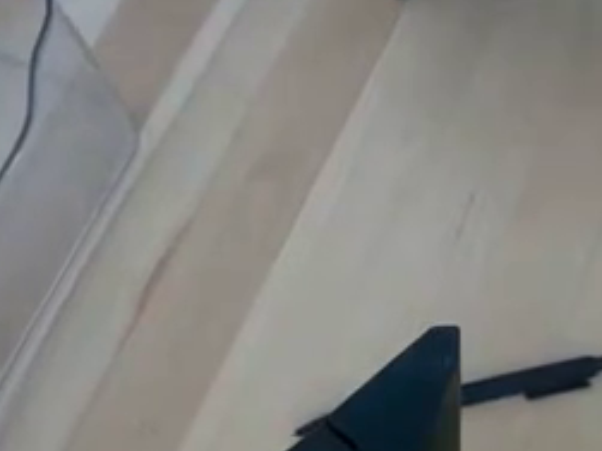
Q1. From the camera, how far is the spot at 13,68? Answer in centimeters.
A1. 44.4

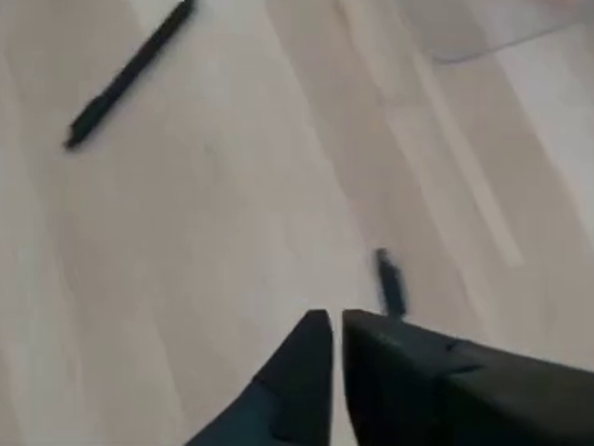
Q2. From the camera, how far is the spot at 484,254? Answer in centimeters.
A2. 34.6

